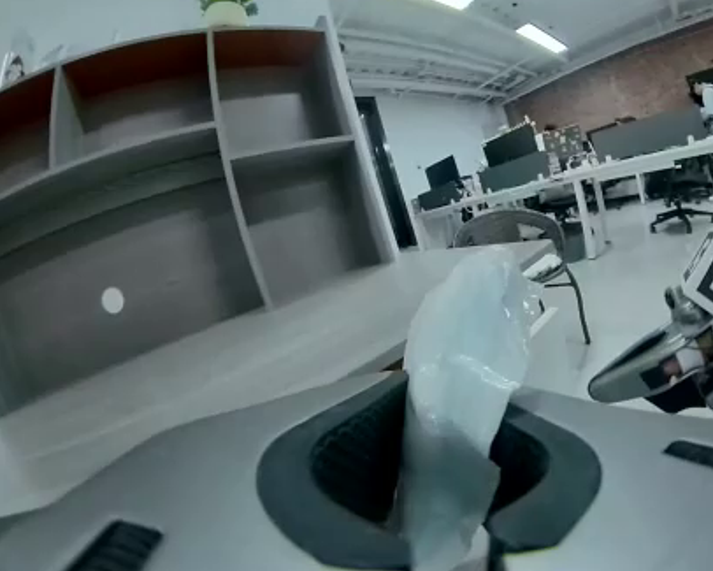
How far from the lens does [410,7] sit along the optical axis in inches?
70.16

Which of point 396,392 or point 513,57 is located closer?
point 396,392

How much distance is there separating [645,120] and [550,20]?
264.2 cm

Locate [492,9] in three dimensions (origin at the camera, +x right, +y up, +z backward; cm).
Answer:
(135.0, 315.5, -177.1)

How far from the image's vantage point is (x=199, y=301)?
543 mm

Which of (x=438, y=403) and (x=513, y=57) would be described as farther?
(x=513, y=57)

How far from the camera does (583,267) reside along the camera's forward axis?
163.0 centimetres

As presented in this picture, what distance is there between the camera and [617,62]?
199.0 centimetres

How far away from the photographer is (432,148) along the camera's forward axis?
3.694 meters

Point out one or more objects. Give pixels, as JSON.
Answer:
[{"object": "bag", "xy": [464, 369]}]

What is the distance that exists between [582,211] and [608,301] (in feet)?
3.021

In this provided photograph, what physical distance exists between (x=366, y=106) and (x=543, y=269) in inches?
144.15

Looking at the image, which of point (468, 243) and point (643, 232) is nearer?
point (468, 243)

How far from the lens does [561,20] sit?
1.747 m

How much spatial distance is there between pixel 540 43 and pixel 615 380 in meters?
4.109

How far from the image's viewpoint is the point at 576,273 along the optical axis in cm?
163.0

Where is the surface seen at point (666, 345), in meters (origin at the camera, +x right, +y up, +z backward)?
(0.241, -0.064, -0.124)

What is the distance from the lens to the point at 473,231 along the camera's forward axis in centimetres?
129.1
